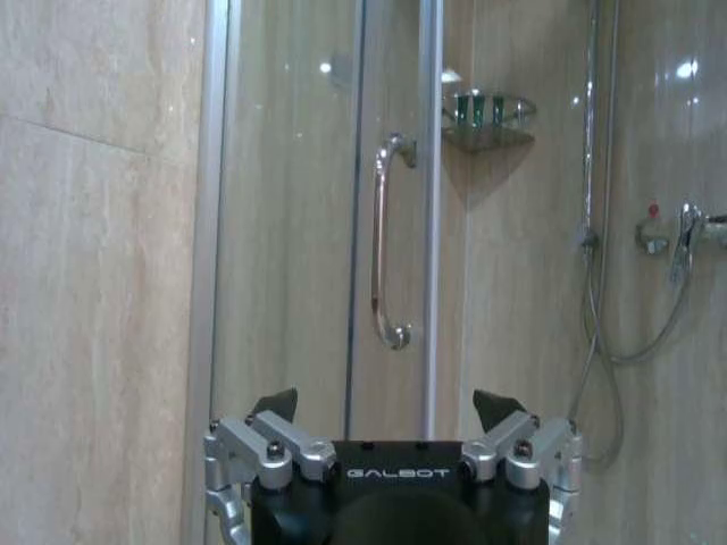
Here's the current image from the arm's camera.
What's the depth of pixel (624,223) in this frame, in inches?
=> That's 35 in.
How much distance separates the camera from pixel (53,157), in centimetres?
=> Estimated at 52 cm.
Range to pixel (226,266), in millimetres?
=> About 615 mm.
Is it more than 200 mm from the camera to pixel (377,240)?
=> yes
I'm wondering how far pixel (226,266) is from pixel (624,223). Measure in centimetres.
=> The distance is about 91 cm.
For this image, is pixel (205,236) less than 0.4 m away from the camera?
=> no
